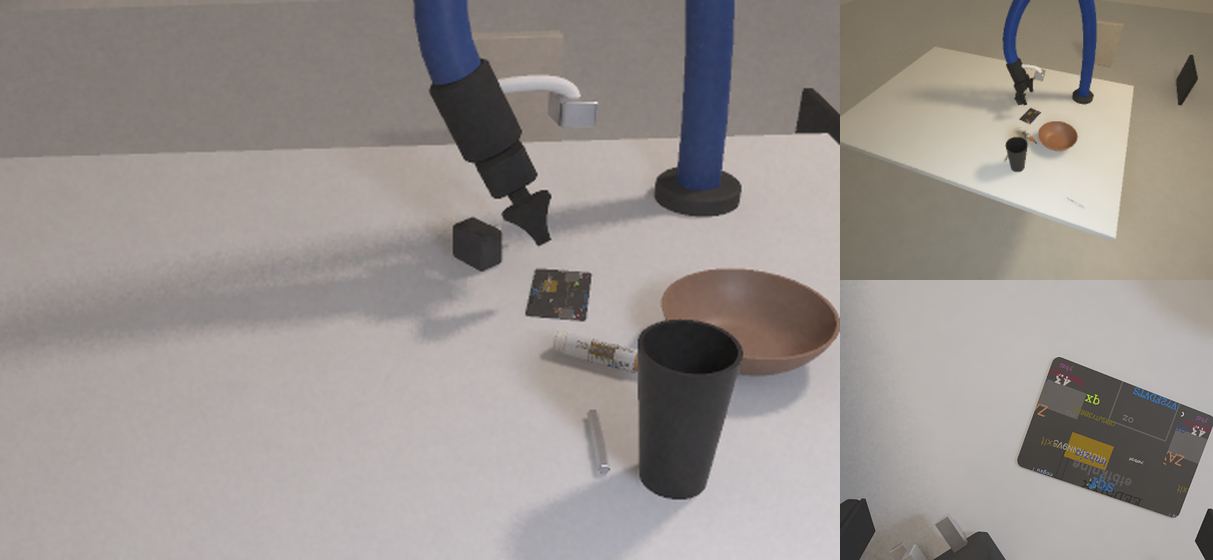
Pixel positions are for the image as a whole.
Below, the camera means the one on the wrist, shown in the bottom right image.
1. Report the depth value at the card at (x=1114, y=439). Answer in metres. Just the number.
0.147
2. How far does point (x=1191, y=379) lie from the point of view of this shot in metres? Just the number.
0.150
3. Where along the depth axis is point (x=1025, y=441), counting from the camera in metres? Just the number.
0.143
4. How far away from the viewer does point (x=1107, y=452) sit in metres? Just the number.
0.147
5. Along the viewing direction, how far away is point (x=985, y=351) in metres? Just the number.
0.139
